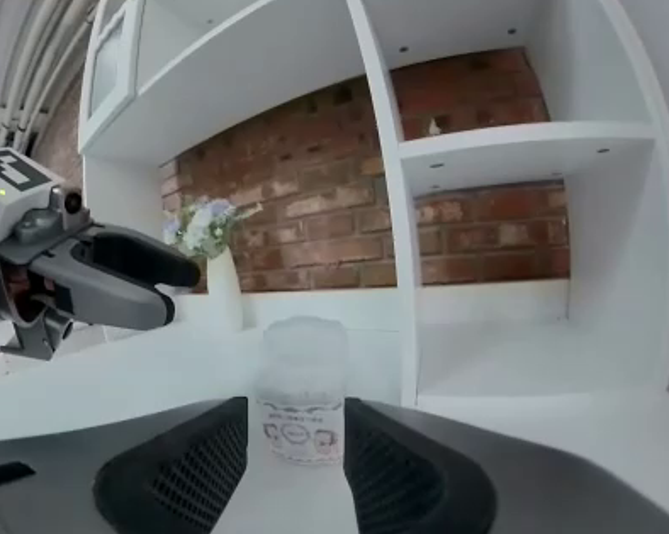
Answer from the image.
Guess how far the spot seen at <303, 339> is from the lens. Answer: About 19.7 centimeters.
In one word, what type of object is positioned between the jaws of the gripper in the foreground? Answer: Container
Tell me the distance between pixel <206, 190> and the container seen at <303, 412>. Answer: About 73.3 centimeters.
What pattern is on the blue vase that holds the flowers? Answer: The vase holding the flowers is not blue; it is white or cream.
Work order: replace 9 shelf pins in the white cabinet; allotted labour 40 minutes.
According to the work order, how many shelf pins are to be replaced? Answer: The work order calls for 9 shelf pins to be replaced.
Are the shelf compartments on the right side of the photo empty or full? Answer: Mostly empty
